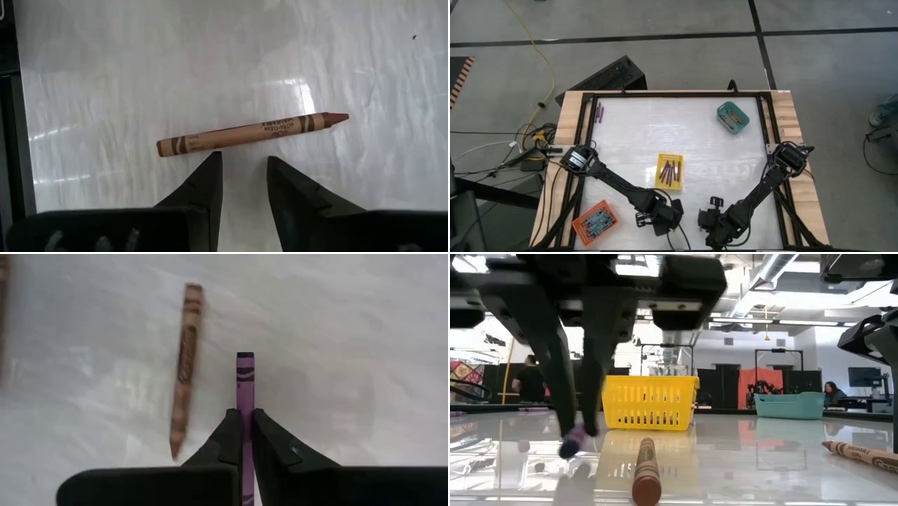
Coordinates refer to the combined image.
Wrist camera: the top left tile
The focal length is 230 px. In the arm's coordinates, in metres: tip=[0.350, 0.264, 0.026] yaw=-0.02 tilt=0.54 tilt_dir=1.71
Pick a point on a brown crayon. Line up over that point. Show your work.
Brown crayon: pixel (252, 133)
Going straight down, the gripper lands at: (249, 166)
Gap right in the picture: about 0.002 m
Gap up in the picture: about 0.015 m
Picture right, in the arm's axes = (cos(yaw), sin(yaw)) = (cos(-0.02), sin(-0.02)) = (1.000, -0.020)
Picture up, in the arm's axes = (-sin(yaw), cos(yaw)) = (0.020, 1.000)
Move = gap right * picture right + gap up * picture up = 0.002 * (1.000, -0.020) + 0.015 * (0.020, 1.000) = (0.002, 0.015) m
New position = tip + move = (0.350, 0.264) + (0.002, 0.015) = (0.352, 0.279) m
Distance to move = sqrt(0.002^2 + 0.015^2) = 0.015 m
Lined up already (within 0.02 m)? 0.015 < 0.02, so yes
